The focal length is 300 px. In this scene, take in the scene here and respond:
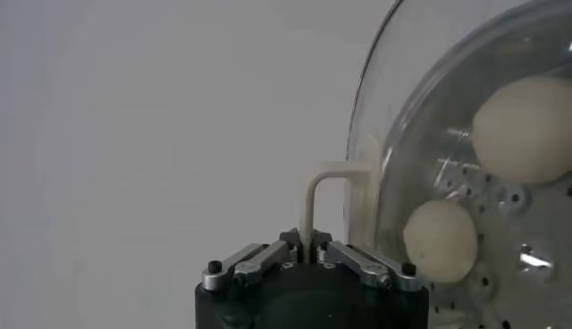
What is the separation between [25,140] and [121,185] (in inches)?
6.30

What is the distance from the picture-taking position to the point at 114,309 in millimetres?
523

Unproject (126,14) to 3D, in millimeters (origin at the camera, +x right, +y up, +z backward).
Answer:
(-246, 231, -445)

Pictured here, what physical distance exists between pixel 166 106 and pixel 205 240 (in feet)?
0.78

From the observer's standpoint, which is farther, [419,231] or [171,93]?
[171,93]

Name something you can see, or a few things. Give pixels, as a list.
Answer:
- handle [332, 168]

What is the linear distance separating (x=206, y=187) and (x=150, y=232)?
12.7 centimetres

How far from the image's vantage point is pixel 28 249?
48.9 cm

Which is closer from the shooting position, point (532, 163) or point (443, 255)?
point (532, 163)

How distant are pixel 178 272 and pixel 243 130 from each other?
0.28 metres

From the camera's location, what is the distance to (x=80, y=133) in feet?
1.54

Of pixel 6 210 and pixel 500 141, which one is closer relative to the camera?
pixel 500 141

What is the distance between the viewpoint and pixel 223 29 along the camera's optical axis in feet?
1.51

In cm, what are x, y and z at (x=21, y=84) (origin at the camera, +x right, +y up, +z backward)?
(-41.4, 12.6, -45.2)

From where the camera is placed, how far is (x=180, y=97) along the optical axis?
47.2cm

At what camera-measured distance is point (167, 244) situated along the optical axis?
51.4 centimetres

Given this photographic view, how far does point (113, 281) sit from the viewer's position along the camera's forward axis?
0.51 metres

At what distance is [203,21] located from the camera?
45.6 cm
